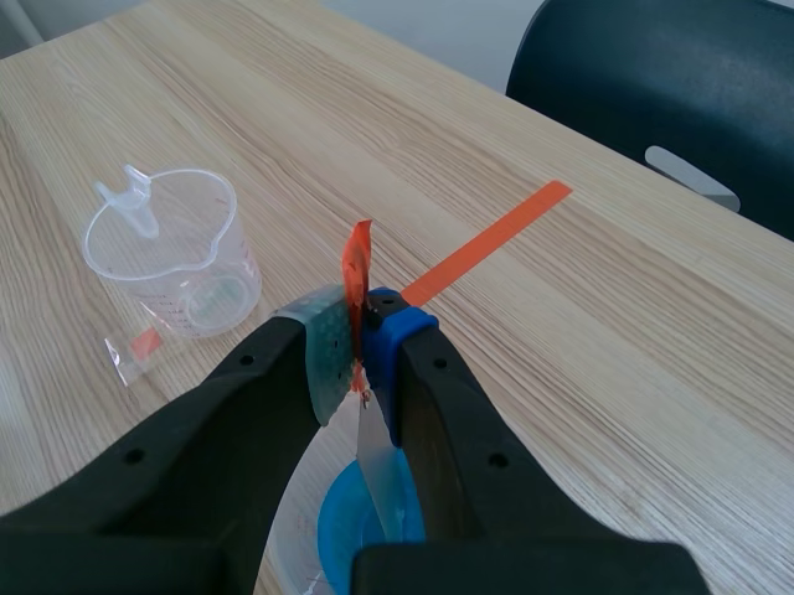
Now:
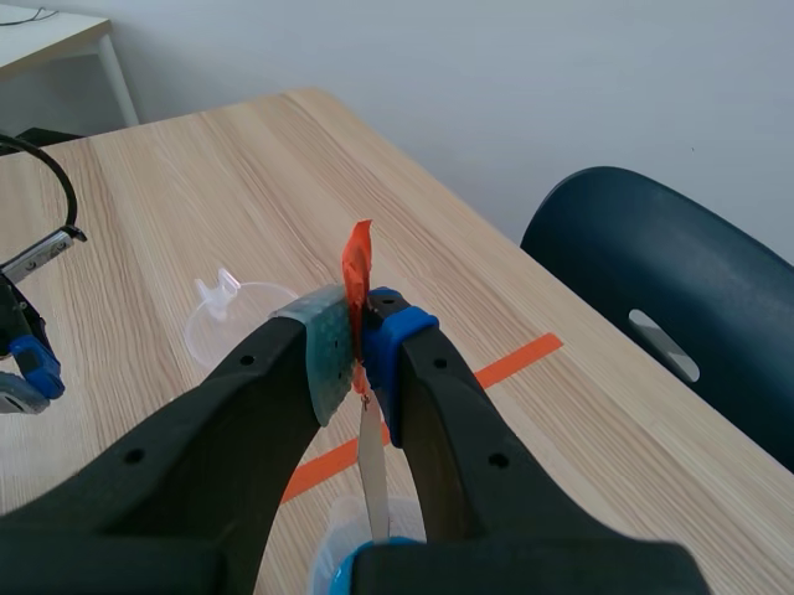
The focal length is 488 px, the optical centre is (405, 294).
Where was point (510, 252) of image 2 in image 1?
[495, 102]
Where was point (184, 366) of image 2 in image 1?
[118, 299]
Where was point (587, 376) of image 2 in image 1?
[607, 221]
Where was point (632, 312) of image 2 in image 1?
[649, 150]
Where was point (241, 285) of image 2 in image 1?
[151, 179]
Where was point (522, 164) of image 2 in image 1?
[495, 23]
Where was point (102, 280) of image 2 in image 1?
[9, 221]
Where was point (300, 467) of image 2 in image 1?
hidden
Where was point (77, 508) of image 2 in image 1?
on the gripper
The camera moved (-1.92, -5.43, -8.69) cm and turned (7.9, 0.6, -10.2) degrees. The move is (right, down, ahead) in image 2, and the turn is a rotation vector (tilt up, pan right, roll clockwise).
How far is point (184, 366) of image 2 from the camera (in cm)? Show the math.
In image 1: (118, 299)
Lens distortion: small
With the camera's turn undone = (118, 299) rotated by (-7.9, -0.6, 10.2) degrees = (108, 314)
Shift in x = 108 - 184 = -76 px
Pixels from centre = 108 - 405 = -297 px
Depth = (focal length * move right - pixels from centre * move ahead) / shift = (488 * (-1.92) - (-297) * (-8.69)) / (-76) = (-936.96 - 2580.93) / (-76) = -3517.89 / (-76) = 46.3 cm
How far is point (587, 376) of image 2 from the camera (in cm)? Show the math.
In image 1: (607, 221)
Lens distortion: small
With the camera's turn undone = (607, 221) rotated by (-7.9, -0.6, 10.2) degrees = (604, 325)
Shift in y = 325 - 376 = -51 px
Pixels from centre = 325 - 294 = 31 px
Depth = (focal length * move down - pixels from centre * move ahead) / shift = (488 * (-5.43) - 31 * (-8.69)) / (-51) = (-2649.84 - (-269.39)) / (-51) = -2380.45 / (-51) = 46.7 cm
